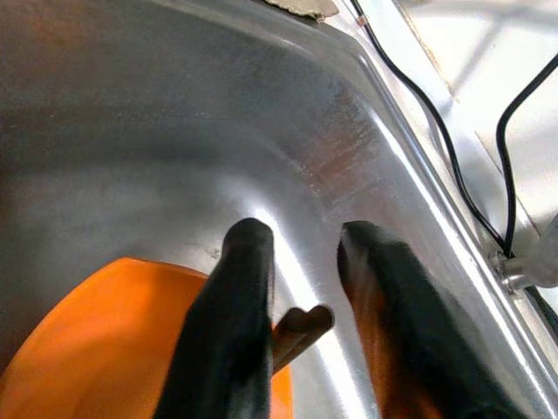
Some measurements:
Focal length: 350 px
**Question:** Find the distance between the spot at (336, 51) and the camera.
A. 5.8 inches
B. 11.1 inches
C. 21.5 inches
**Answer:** B.

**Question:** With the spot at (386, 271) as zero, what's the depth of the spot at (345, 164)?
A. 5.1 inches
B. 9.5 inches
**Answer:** B.

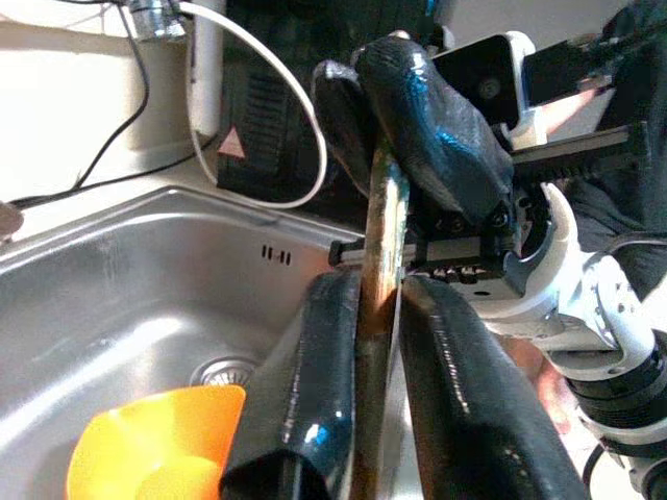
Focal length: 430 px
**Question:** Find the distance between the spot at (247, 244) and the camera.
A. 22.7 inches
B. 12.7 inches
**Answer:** A.

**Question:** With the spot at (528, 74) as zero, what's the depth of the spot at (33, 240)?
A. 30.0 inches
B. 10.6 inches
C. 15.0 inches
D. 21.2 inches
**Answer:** B.

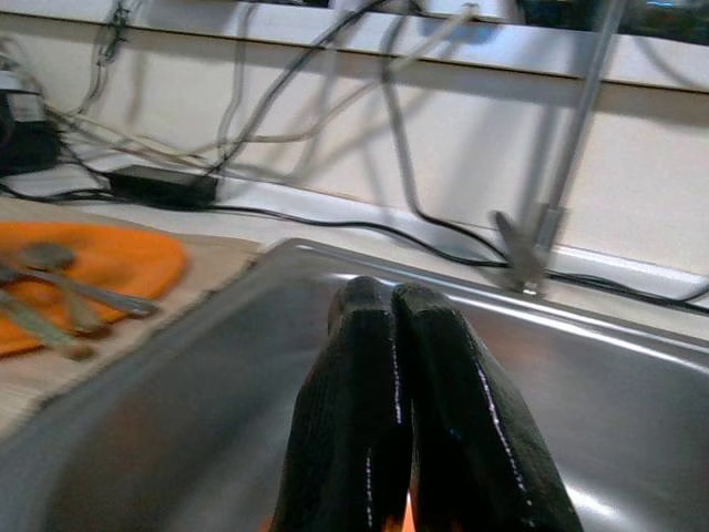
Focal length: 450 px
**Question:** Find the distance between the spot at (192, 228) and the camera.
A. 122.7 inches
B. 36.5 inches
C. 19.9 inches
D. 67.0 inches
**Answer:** C.

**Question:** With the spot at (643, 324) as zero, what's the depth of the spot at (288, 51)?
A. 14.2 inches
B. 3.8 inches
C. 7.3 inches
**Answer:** B.

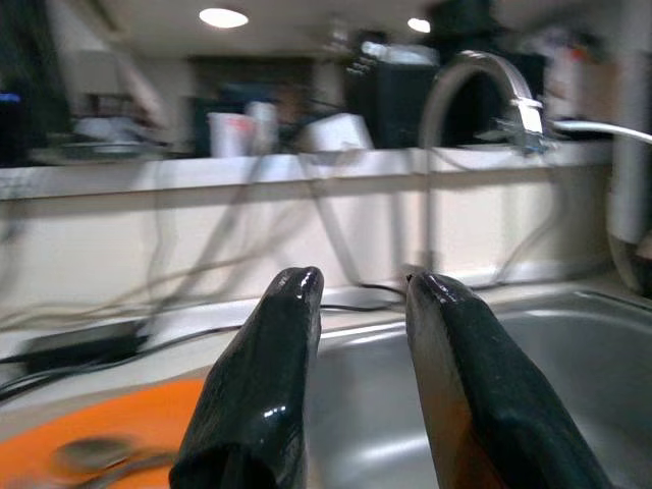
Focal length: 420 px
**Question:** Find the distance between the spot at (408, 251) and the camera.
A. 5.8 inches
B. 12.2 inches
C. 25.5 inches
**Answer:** C.

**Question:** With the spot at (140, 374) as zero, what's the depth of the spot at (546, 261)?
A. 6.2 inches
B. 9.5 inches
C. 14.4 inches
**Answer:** B.

